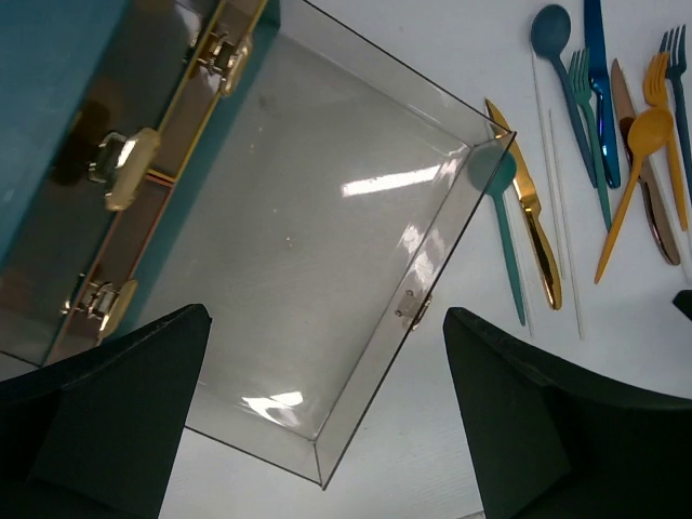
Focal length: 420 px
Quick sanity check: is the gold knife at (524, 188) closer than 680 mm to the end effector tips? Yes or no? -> Yes
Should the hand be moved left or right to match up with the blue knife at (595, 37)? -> right
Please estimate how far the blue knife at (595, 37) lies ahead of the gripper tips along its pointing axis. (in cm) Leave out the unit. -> 34.5
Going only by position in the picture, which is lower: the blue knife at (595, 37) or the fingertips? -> The fingertips
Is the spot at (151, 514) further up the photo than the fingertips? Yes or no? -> No
